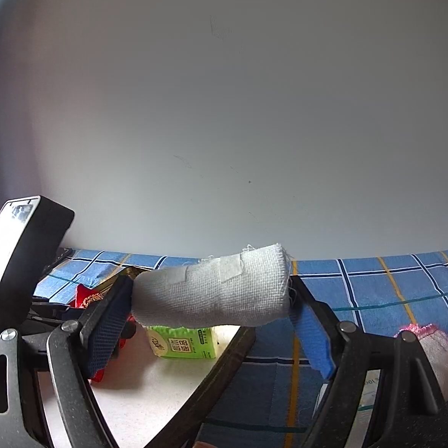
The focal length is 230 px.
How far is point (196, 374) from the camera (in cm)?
18.8
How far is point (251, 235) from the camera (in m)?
0.379
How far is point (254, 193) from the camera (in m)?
0.354
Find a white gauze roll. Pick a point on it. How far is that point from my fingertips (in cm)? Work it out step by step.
Where the fingertips would meet: at (209, 280), depth ≈ 12.9 cm
White gauze roll: at (241, 289), depth ≈ 9.4 cm
Ahead = object depth - fingertip depth = 9.4 - 12.9 = -3.5 cm
Right of the fingertips ≈ 1.3 cm
Down from the fingertips ≈ -0.6 cm
Total distance = √(ahead² + right² + down²) = √((-3.5)² + 1.3² + (-0.6)²) = 3.8 cm
